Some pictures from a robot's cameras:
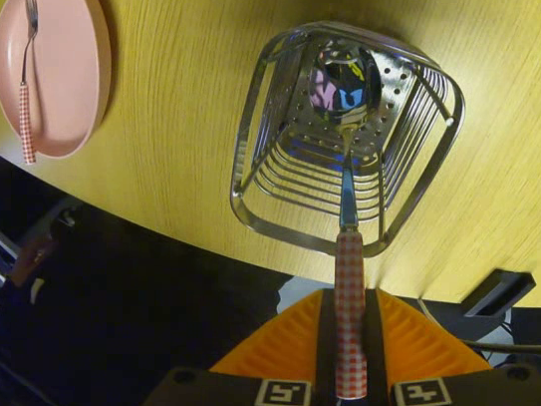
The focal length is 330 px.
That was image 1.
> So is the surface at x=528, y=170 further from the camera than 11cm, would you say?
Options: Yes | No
Yes
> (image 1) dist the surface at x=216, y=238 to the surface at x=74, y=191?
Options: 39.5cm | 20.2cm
20.2cm
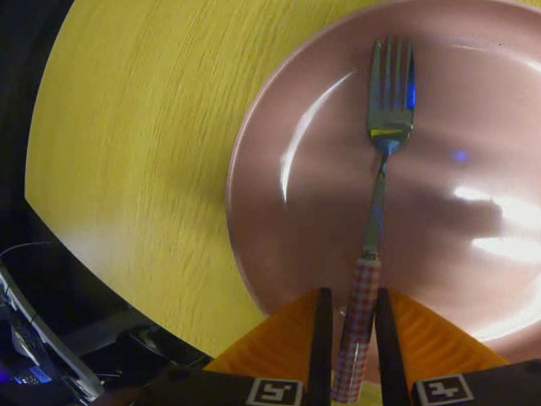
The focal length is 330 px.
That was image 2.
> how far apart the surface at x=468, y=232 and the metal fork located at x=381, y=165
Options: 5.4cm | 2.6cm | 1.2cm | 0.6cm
5.4cm
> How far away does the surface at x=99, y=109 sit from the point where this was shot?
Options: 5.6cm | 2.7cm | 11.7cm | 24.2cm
24.2cm
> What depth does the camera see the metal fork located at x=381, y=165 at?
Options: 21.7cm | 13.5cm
13.5cm
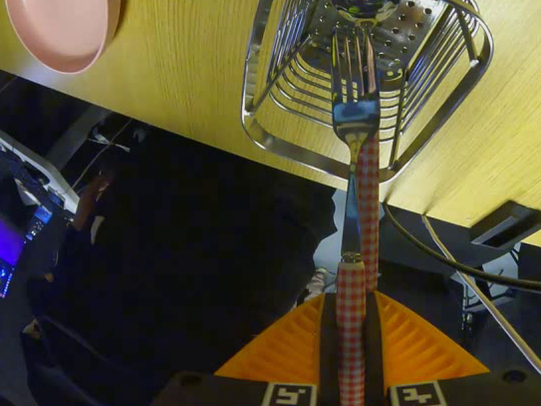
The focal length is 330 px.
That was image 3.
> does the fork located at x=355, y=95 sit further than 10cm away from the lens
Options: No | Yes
Yes
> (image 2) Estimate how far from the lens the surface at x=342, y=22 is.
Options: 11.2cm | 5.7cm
11.2cm
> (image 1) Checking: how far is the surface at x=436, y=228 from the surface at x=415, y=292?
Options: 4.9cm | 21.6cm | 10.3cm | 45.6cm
10.3cm
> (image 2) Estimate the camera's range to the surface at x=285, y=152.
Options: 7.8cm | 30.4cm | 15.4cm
15.4cm
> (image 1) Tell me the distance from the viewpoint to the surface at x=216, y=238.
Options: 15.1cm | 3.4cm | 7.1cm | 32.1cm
32.1cm
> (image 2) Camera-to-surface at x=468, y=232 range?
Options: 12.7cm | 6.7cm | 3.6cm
12.7cm
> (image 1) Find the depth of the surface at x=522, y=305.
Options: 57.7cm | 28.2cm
28.2cm
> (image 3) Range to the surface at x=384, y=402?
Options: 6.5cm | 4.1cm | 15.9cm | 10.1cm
6.5cm
